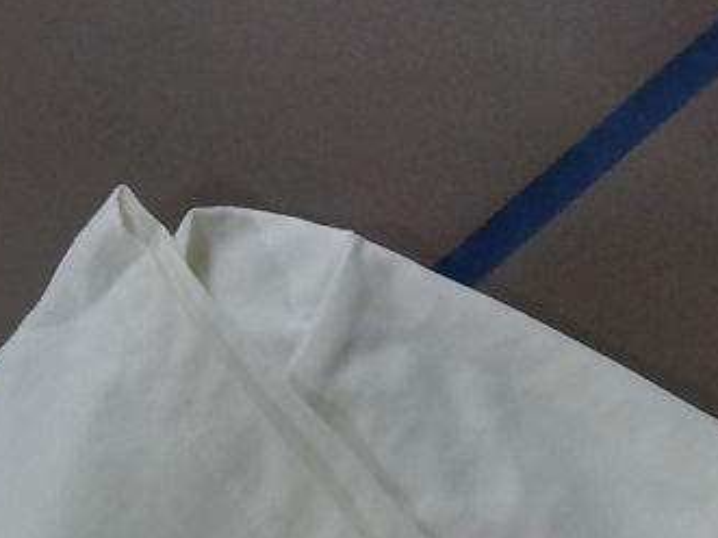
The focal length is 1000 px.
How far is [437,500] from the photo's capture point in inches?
9.29

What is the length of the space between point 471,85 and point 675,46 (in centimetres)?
4.9

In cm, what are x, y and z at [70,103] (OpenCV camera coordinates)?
(-7.8, -4.5, 27.3)

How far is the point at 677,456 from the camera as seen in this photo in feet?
0.731

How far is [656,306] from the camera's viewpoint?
0.232m

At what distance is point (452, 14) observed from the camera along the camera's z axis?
0.249 metres

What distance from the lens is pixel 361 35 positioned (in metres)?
0.254

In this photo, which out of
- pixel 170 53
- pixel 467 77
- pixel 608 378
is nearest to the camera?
pixel 608 378

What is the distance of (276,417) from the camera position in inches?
9.51

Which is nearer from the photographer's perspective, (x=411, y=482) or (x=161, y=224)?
(x=411, y=482)

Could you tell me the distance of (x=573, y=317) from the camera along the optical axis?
236 millimetres

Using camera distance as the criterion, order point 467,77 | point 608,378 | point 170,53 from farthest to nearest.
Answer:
point 170,53, point 467,77, point 608,378

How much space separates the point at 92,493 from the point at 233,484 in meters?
0.035

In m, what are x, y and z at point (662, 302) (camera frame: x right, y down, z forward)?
(0.071, 0.008, 0.232)

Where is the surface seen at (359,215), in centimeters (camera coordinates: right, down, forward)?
(0.0, -1.3, 25.1)

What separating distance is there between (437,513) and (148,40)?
0.144 m

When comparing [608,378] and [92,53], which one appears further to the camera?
[92,53]

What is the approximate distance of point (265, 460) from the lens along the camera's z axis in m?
0.242

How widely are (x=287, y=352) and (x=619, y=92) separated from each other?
10.1 cm

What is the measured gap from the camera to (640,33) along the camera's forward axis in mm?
237

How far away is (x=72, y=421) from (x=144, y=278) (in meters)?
0.039

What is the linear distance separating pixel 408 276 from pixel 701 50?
0.087 metres

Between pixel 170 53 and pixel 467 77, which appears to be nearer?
pixel 467 77
